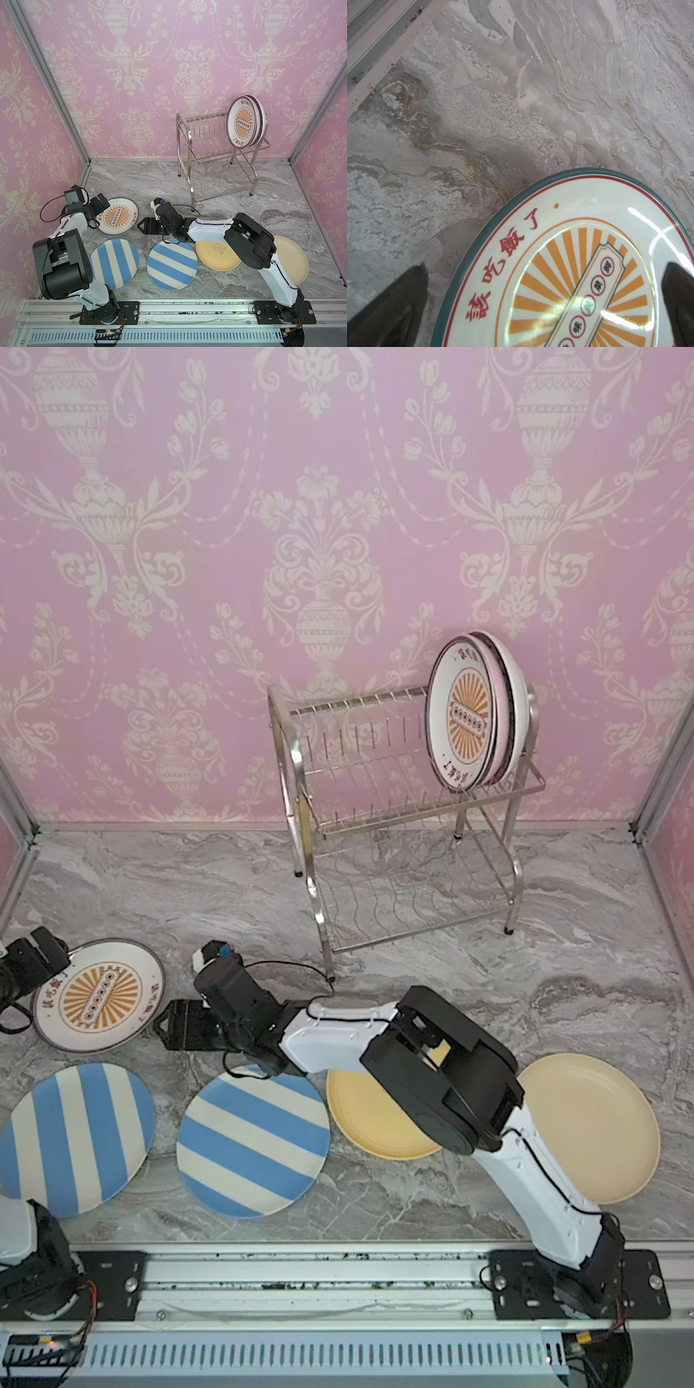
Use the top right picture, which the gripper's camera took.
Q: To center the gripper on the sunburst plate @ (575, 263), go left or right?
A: right
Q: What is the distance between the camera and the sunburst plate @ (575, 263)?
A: roughly 175 mm
